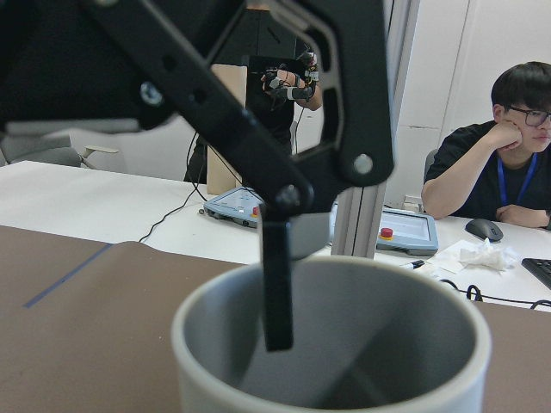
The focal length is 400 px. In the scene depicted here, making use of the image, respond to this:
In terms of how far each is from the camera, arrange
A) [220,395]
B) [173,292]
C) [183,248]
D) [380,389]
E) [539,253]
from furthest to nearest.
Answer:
[539,253], [183,248], [173,292], [380,389], [220,395]

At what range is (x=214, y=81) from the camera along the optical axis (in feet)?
0.333

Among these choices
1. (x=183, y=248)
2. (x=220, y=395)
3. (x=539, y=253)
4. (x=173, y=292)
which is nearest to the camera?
(x=220, y=395)

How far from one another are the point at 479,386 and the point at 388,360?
49mm

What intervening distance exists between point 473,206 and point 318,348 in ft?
4.196

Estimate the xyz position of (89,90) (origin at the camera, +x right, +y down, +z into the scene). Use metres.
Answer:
(-0.046, -0.028, 0.098)

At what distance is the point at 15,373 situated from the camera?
1.305 ft

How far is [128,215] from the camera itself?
105.8 cm

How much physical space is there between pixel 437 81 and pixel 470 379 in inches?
95.17

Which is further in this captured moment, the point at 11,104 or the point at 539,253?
the point at 539,253

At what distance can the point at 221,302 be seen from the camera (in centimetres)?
14.0

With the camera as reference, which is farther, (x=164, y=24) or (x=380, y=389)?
(x=380, y=389)

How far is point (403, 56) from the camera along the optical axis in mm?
482

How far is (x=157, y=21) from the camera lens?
9.4cm

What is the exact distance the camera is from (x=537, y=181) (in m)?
1.224

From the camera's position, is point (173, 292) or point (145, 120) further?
point (173, 292)

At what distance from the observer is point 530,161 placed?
1.223 m

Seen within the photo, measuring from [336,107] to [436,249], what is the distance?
2.987 ft

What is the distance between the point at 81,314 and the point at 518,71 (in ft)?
3.846

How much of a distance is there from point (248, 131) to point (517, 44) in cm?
253.0

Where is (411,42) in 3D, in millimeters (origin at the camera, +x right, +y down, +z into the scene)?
(161, -195, 476)

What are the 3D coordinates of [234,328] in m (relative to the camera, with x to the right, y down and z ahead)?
(-0.015, 0.044, 0.143)

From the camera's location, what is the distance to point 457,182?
1141mm
